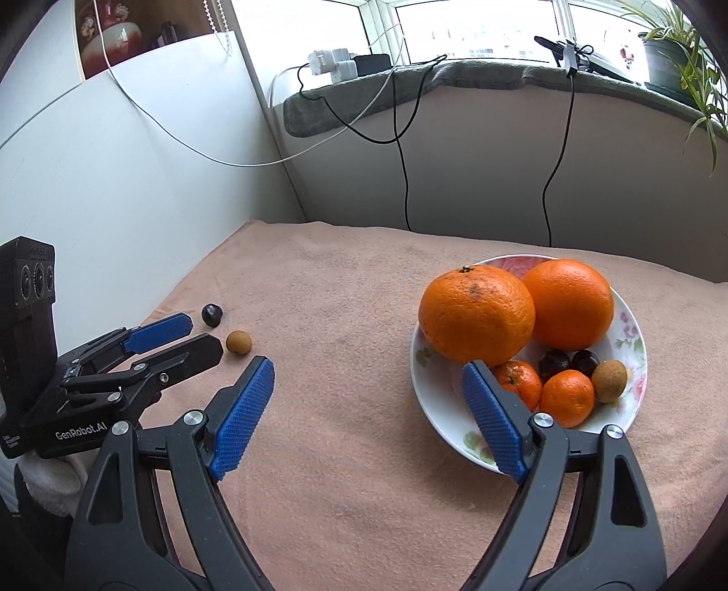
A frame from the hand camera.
Operator: please estimate depth for the point at x=332, y=265
Robot: 0.318 meters.
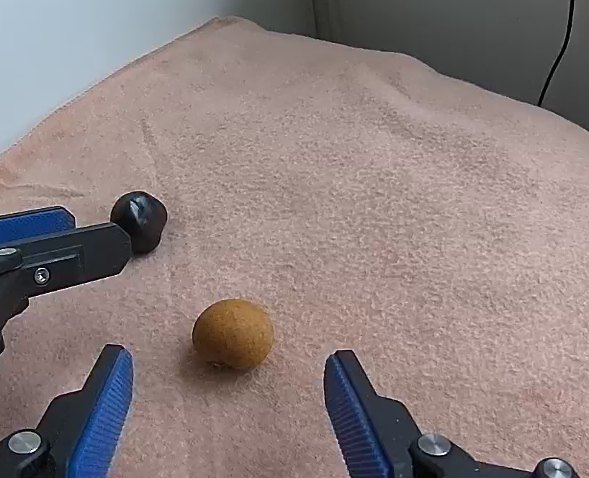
Operator: please estimate depth for the point at x=61, y=186
Robot: 0.227 meters.
